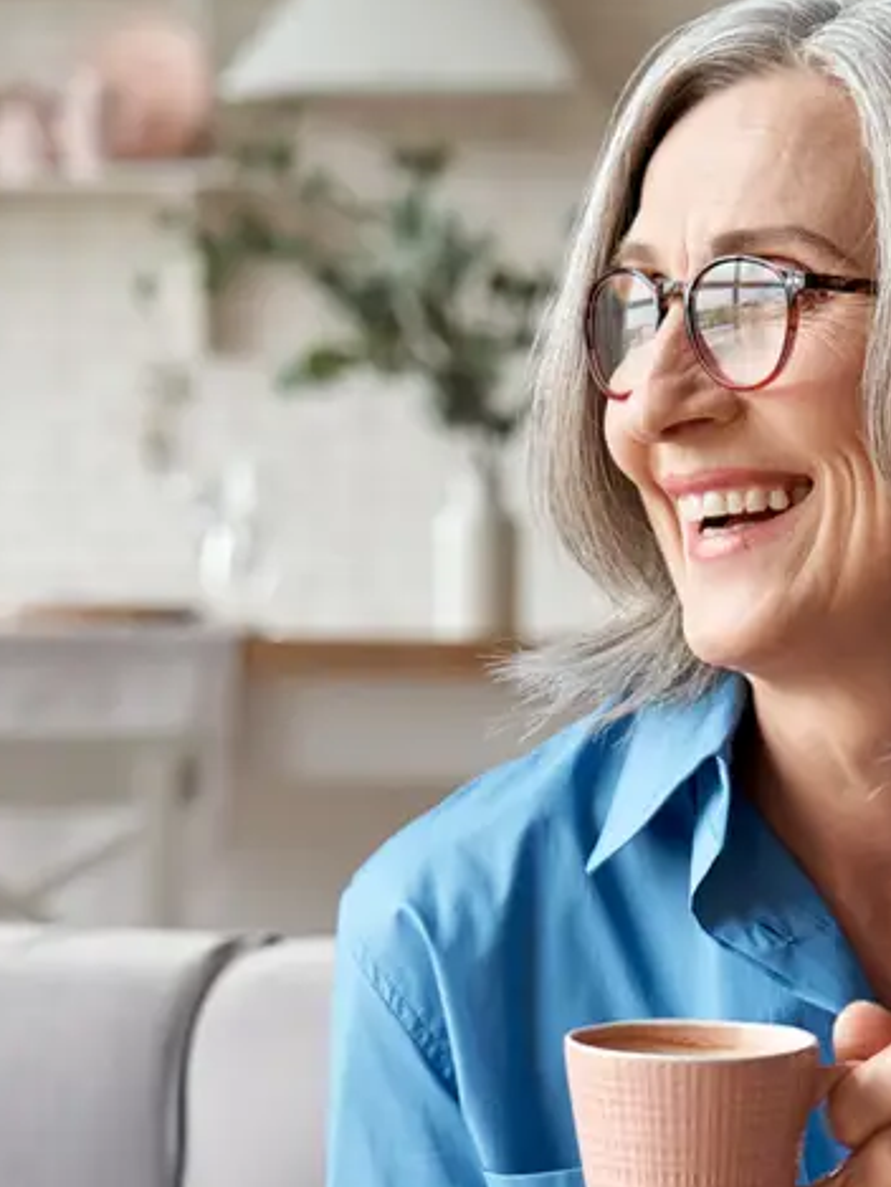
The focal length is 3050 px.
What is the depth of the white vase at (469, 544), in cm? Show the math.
Edge pixels: (475, 447), (475, 642)
True size ≈ 27.0 cm
Size in pixels = 642 - 447 = 195 px
Depth = focal length * true size / size in pixels = 3050 * 27.0 / 195 = 422.3 cm
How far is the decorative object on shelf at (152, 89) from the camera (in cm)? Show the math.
Edge pixels: (152, 17), (152, 160)
True size ≈ 30.7 cm
Size in pixels = 160 - 17 = 143 px
Depth = focal length * true size / size in pixels = 3050 * 30.7 / 143 = 654.8 cm
